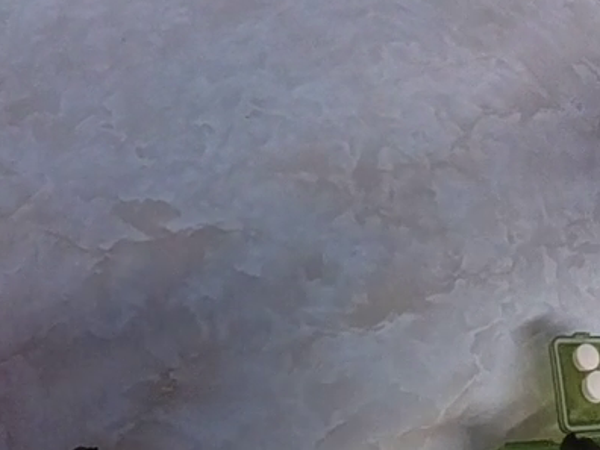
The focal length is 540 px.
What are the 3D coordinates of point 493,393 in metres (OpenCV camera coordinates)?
(0.076, 0.067, 0.197)

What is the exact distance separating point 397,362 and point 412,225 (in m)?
0.06

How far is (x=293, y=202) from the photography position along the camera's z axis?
0.23 m

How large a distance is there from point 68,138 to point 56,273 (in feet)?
0.22

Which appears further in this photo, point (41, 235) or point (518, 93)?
point (518, 93)

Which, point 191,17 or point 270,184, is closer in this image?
point 270,184

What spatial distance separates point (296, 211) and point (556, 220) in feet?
0.41

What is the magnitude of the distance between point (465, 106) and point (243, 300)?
15.1 cm

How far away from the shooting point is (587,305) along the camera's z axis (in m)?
0.22

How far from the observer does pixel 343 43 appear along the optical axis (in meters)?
0.27

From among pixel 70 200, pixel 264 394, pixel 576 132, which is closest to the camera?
pixel 264 394

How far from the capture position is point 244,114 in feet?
0.80

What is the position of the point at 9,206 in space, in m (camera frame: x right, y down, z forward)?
(-0.128, -0.007, 0.212)

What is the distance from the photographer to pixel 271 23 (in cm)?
27.5

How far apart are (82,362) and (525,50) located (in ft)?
0.94

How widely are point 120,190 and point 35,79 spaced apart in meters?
0.09

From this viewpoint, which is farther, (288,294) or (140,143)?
(140,143)

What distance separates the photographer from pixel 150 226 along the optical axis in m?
0.21

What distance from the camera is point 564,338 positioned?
0.19m

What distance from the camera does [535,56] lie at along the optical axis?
0.29 m

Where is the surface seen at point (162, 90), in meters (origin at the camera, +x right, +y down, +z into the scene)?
(-0.066, -0.065, 0.248)

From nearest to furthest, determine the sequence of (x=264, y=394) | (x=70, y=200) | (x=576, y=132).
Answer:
(x=264, y=394), (x=70, y=200), (x=576, y=132)

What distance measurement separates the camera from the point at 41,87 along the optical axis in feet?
0.80
